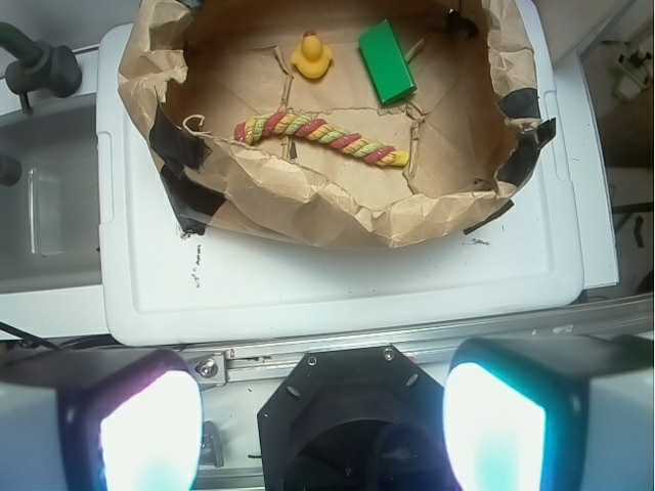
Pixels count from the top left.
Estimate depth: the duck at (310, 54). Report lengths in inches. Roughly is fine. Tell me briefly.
Somewhere near 11 inches.

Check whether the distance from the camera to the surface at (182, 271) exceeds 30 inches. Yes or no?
no

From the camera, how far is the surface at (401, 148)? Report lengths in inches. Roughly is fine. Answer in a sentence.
I'd say 11 inches.

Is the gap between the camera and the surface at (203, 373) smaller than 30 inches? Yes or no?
yes

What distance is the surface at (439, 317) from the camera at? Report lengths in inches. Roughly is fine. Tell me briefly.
Roughly 11 inches from the viewpoint.

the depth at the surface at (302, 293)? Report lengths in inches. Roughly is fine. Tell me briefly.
11 inches, roughly.

